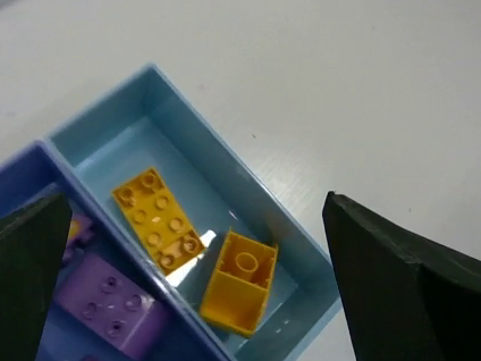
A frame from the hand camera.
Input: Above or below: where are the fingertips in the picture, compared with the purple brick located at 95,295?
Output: above
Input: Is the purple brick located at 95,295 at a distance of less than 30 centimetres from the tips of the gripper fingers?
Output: yes
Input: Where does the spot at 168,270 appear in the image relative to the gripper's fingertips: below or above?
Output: below
